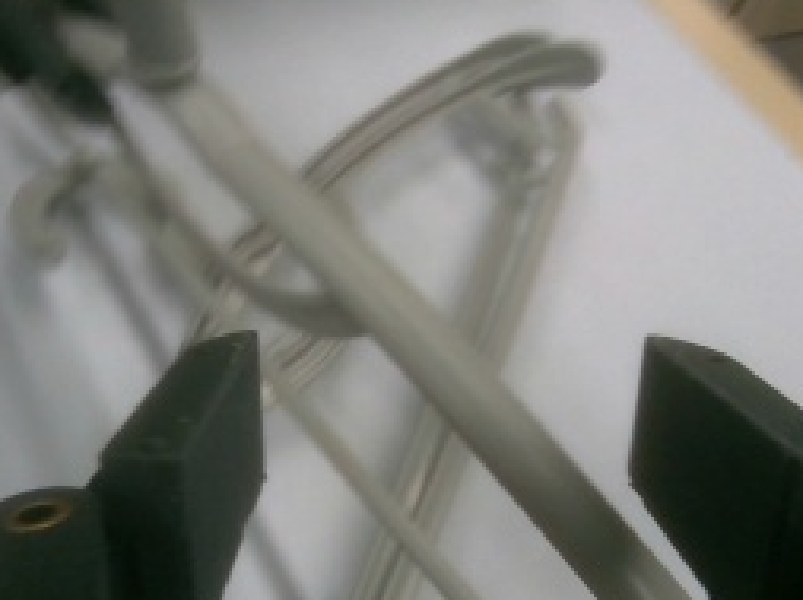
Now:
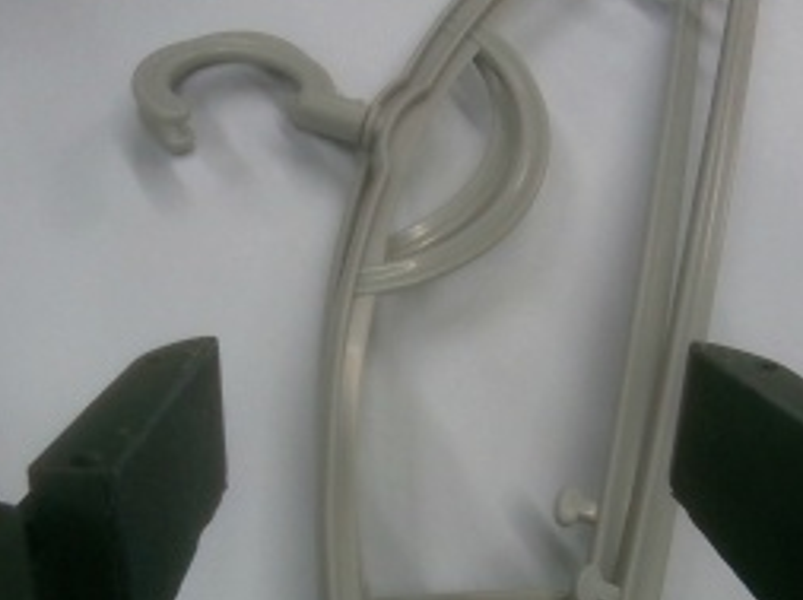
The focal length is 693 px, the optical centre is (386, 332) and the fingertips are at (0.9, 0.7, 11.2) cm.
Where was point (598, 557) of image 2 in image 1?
out of view
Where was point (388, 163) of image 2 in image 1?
[230, 299]
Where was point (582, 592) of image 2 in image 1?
out of view
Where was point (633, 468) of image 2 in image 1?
[373, 597]
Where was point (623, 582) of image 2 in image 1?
out of view
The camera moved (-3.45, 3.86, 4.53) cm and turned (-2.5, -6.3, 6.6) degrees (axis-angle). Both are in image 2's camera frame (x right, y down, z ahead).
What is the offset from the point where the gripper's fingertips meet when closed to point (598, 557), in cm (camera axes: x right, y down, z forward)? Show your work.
In image 1: out of view, so can't triangulate
Depth by eye ≈ 16.6 cm
Right of the camera = (x − centre x) × depth ÷ focal length = (598 − 386) × 16.6 ÷ 693 = 5.1 cm
Down from the camera = (y − centre y) × depth ÷ focal length = (557 − 332) × 16.6 ÷ 693 = 5.4 cm
Offset = (right, down, depth) − fingertips = (5.1, 5.4, 16.6) − (0.9, 0.7, 11.2) = (4.2, 4.7, 5.4) cm
Between the fingers? no
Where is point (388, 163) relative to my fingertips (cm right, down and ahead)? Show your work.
In image 1: (230, 299)
Lens distortion: small
With the camera's turn undone = (230, 299) rotated by (2.5, 6.3, -6.6) degrees = (304, 283)
Parallax in y = 283 − 163 = 120 px
Pixels from centre = 283 − 332 = -49 px
Depth = (focal length × move down − pixels from centre × move ahead) ÷ parallax = (693 × 3.86 − (-49) × 4.53) ÷ 120 = (2674.98 − (-221.97)) ÷ 120 = 2896.95 ÷ 120 = 24.1 cm
Right of the camera = (x − centre x) × depth ÷ focal length = (388 − 386) × 24.1 ÷ 693 = 0.1 cm
Down from the camera = (y − centre y) × depth ÷ focal length = (163 − 332) × 24.1 ÷ 693 = -5.9 cm
Offset = (right, down, depth) − fingertips = (0.1, -5.9, 24.1) − (0.9, 0.7, 11.2) = (-0.8, -6.6, 12.9) cm
Between the fingers? no
